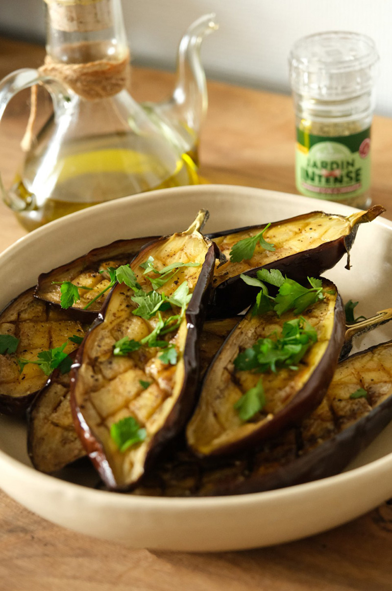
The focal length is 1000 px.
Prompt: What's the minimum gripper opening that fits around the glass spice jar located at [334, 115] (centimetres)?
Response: Roughly 5.0 cm.

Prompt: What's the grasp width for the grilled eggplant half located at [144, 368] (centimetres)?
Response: Around 5.2 cm across.

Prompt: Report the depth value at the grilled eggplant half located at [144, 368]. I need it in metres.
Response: Roughly 0.450 m from the viewpoint.

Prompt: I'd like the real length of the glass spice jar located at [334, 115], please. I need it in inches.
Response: Estimated 4.4 in.

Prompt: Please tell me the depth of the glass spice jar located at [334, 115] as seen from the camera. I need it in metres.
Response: Roughly 0.653 m from the viewpoint.

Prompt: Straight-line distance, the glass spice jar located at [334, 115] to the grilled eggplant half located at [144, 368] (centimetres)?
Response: Looks like 27.7 cm.

